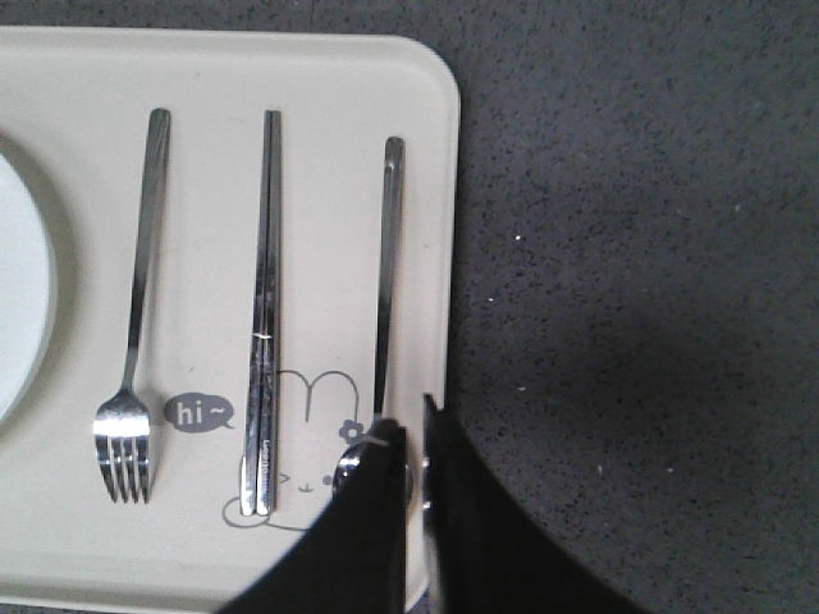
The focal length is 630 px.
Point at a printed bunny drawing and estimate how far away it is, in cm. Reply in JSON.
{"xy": [320, 422], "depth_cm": 28.9}
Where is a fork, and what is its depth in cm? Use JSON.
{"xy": [123, 418], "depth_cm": 27.9}
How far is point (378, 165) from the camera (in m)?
0.305
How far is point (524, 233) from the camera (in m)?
0.299
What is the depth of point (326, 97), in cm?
31.0
